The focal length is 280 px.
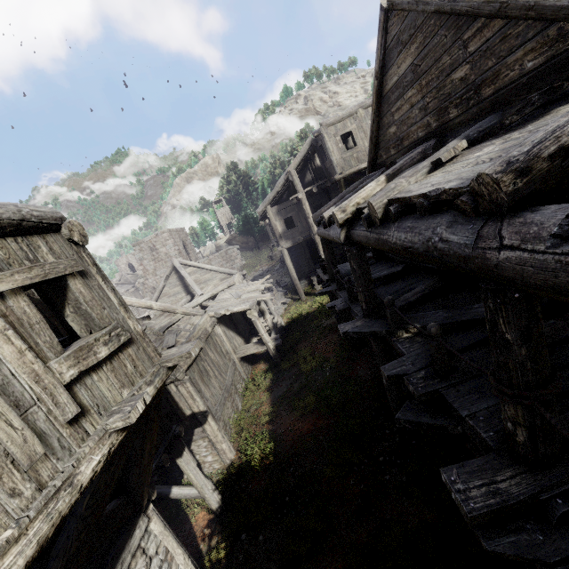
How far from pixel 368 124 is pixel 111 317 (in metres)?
16.6

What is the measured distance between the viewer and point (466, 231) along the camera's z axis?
2.59 metres

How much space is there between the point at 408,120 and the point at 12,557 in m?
9.20

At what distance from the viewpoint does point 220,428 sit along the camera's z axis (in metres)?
10.9

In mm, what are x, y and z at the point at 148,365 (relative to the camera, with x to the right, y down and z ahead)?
(-2286, 1372, 4797)

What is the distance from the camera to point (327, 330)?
611 inches

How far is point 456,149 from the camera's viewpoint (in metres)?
4.04

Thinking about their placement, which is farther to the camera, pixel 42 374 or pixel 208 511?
pixel 208 511

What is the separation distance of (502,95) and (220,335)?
14.0 m

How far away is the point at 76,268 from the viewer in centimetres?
416

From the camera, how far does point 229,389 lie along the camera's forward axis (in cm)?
1347

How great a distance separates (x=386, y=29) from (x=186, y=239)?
32237mm

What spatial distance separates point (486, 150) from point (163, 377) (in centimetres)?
565

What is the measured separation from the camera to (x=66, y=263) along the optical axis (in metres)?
4.02

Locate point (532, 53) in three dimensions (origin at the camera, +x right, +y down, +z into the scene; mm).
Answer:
(3160, -2944, 3631)

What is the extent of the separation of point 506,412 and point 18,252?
225 inches

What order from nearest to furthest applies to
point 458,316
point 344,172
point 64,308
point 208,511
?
1. point 64,308
2. point 458,316
3. point 208,511
4. point 344,172

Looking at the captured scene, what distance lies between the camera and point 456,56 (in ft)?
15.6

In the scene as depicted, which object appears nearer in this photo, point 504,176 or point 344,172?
point 504,176

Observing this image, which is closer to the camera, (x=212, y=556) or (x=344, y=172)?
(x=212, y=556)

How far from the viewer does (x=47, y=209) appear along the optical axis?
4.25 metres

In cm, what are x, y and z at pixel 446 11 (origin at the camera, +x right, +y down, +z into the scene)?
(258, -434, 452)

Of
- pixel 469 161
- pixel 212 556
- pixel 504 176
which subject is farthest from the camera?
pixel 212 556
